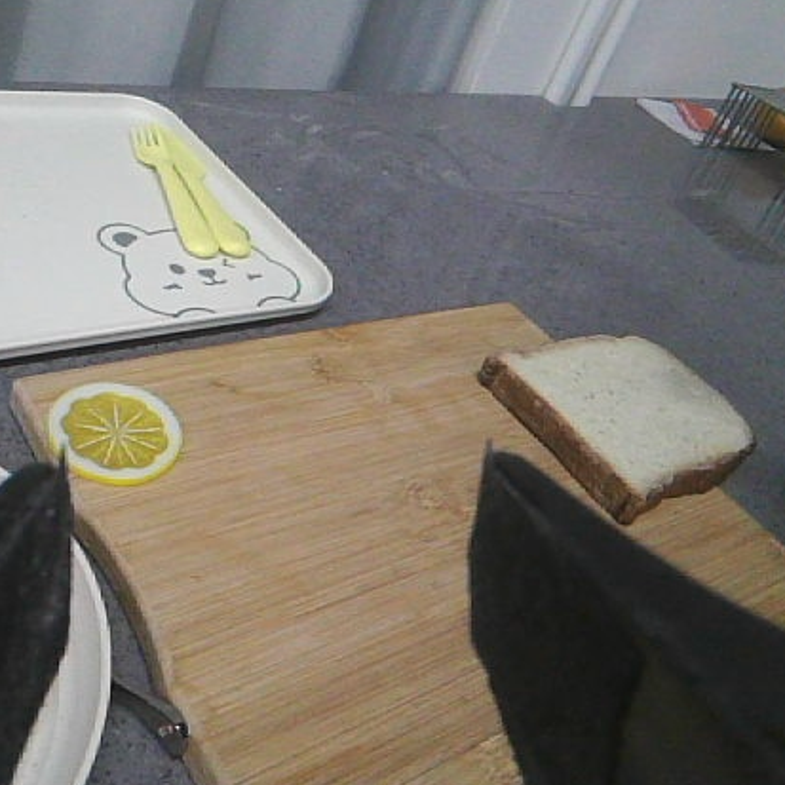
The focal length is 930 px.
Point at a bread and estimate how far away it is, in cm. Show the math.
Pixel: (635, 426)
Opposite edges: (555, 342), (701, 491)
Apparent size = sqrt((701 - 555)**2 + (491 - 342)**2) = 209 px
Physical size ~ 10.7 cm
Distance from the camera = focal length * physical size / apparent size = 930 * 10.7 / 209 = 47.6 cm
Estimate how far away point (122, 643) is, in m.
0.338
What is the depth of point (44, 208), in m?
0.558
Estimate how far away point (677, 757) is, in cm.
7.1
